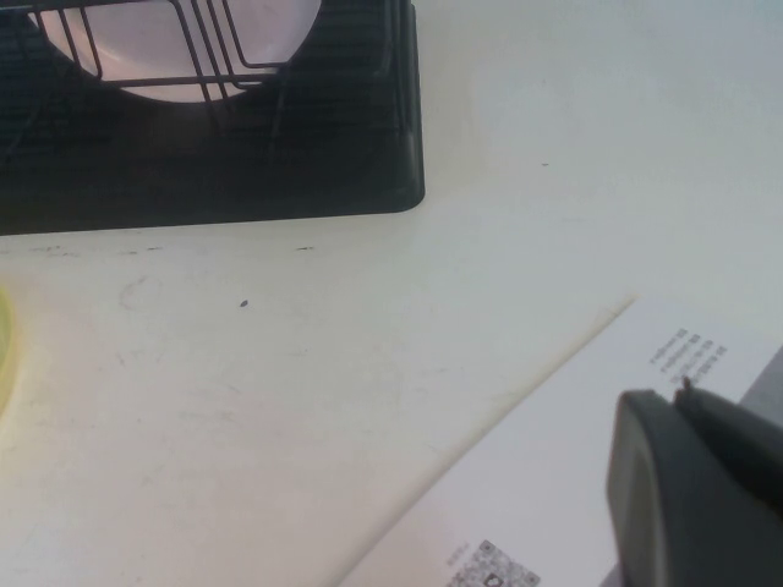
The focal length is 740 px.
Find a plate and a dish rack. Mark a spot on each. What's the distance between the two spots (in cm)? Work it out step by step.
Plate: pixel (140, 37), depth ≈ 42.5 cm
Dish rack: pixel (319, 140), depth ≈ 42.0 cm
Offset in the image plane ≈ 11.8 cm
Depth offset = 42.5 - 42.0 = 0.5 cm
Straight-line distance = √(offset in the image plane² + depth offset²) = √(11.8² + 0.5²) = 11.8 cm
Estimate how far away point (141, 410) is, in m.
0.301
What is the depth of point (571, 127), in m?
0.435
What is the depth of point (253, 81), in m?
0.434
